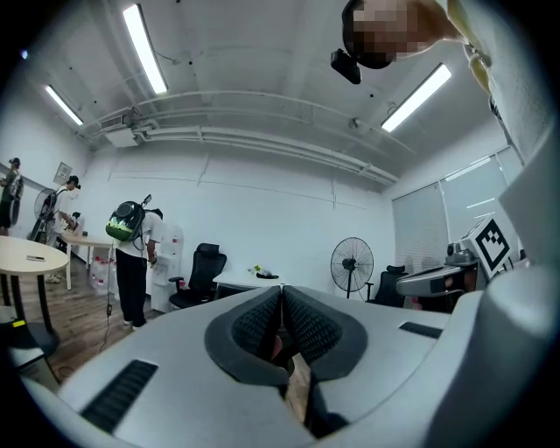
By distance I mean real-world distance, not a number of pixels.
The direct distance between the spot at pixel (204,190) and the spot at pixel (398,275) works out to 4.81 m.
Along the viewing axis, the spot at pixel (204,190) lies beyond the spot at pixel (160,225) by 0.66 m.
Of the spot at pixel (371,192) and the spot at pixel (198,259), the camera is closer to the spot at pixel (198,259).
From the lens, the spot at pixel (287,107) is about 2.33 m away.
The segment joining the spot at pixel (160,225) and the spot at pixel (332,187) has a length of 4.08 m.
Seen from the camera, the spot at pixel (398,275) lies at a depth of 2.28 m.
From where the picture was taken, the spot at pixel (332,187) is about 3.35 m away.
The 3D distance between the spot at pixel (371,192) and the spot at pixel (287,107) comes to 3.36 m.
